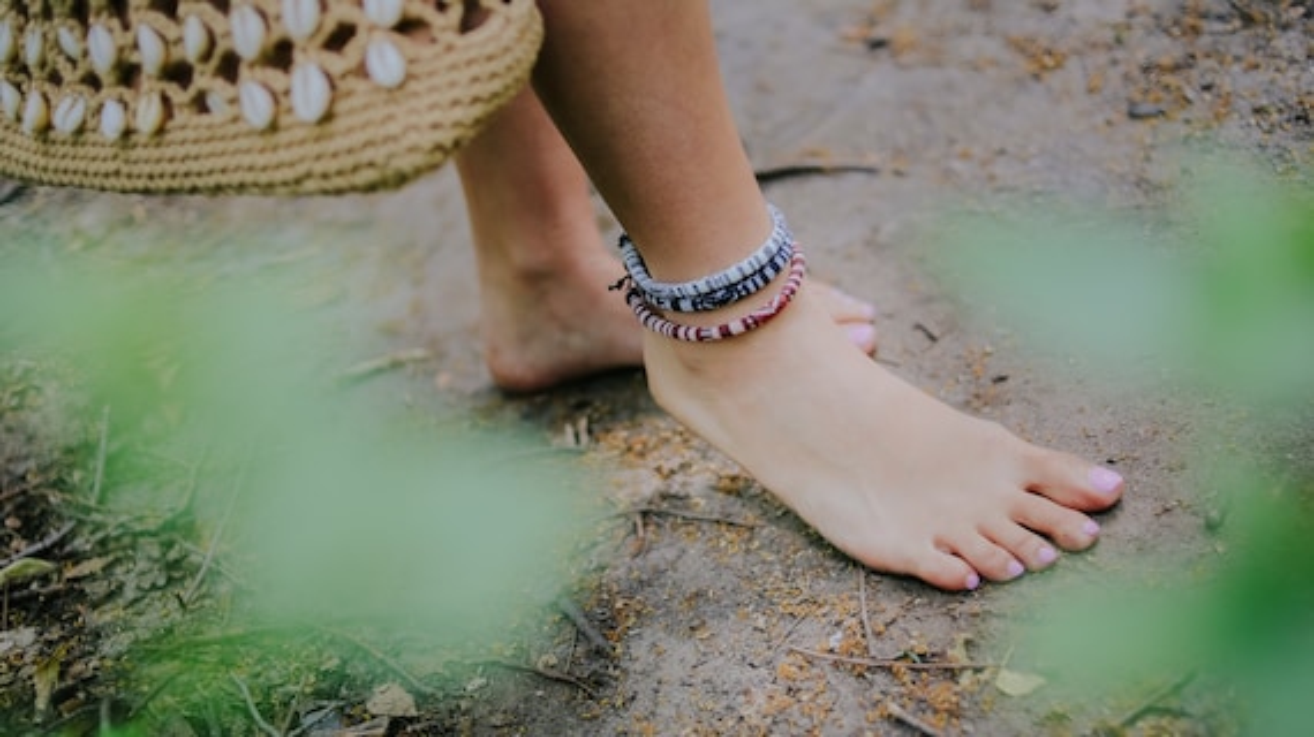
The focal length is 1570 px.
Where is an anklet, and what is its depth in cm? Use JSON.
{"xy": [722, 328], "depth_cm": 72.8}
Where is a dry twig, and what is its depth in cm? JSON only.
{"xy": [888, 662], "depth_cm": 66.1}
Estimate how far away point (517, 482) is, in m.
0.829
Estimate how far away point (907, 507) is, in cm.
71.8
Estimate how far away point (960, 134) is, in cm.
98.0
